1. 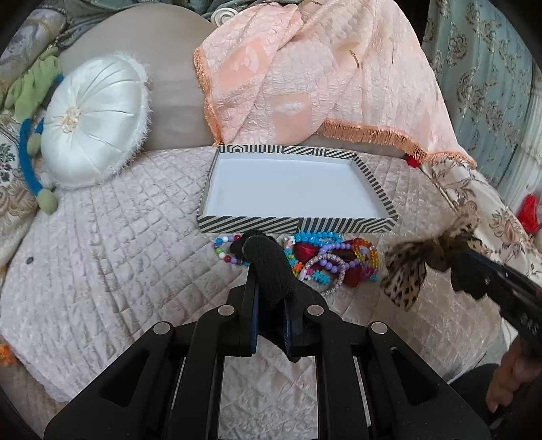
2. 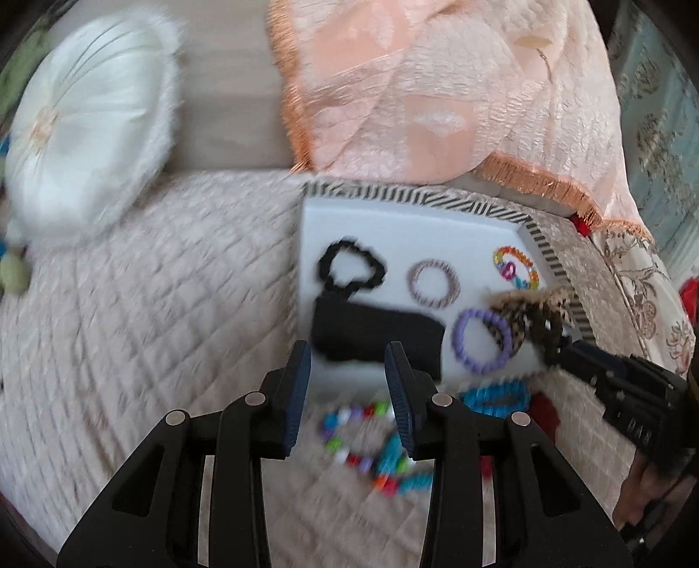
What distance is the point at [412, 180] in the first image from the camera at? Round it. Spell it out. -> forty-eight centimetres
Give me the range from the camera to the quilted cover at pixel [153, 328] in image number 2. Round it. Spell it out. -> twenty centimetres
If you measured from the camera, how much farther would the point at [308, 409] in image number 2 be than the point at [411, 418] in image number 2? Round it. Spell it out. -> eleven centimetres
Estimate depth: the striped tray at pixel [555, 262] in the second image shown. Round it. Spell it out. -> twenty-eight centimetres
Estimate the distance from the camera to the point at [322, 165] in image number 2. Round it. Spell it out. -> thirty-six centimetres
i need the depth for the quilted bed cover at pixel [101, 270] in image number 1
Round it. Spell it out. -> twenty-four centimetres
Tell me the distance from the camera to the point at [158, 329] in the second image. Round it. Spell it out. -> twenty centimetres
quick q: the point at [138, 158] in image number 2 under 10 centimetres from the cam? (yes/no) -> no
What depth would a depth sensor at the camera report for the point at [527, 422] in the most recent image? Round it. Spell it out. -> six centimetres
